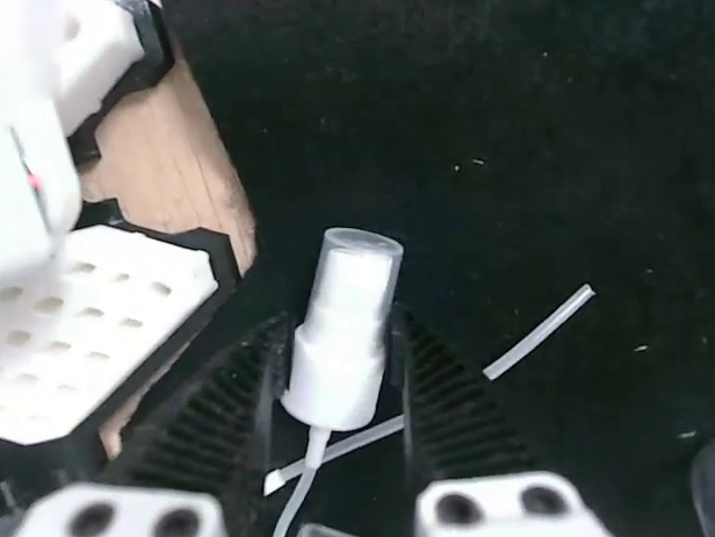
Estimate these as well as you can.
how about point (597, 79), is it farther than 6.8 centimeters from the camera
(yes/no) Yes.
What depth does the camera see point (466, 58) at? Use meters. 0.122 meters.
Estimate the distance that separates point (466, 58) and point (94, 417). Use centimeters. 13.1 centimeters.
